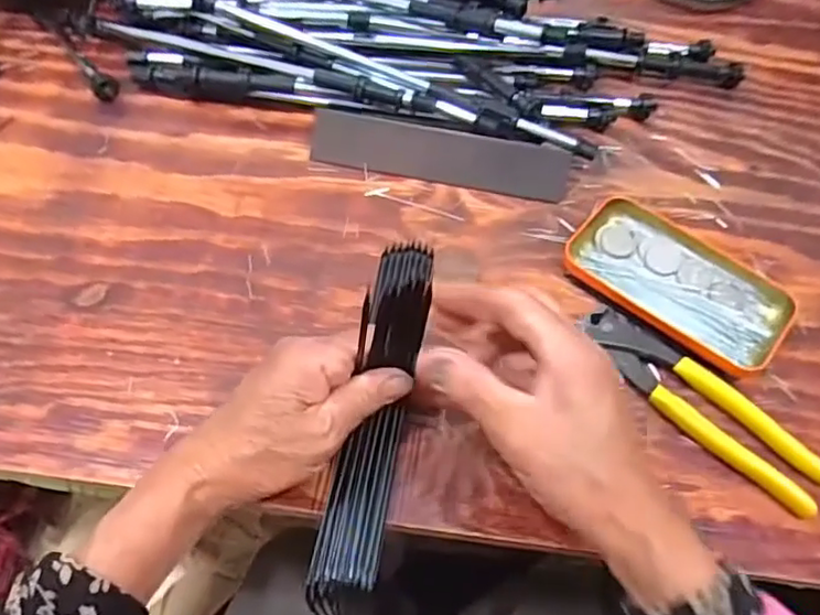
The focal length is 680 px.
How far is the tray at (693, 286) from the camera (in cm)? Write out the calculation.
Edges: (578, 226), (778, 349)
Physical span ~ 15.7 cm
Apparent span = sqrt((778 - 578)**2 + (349 - 226)**2) = 235 px
Depth = focal length * physical span / apparent span = 680 * 15.7 / 235 = 45.4 cm
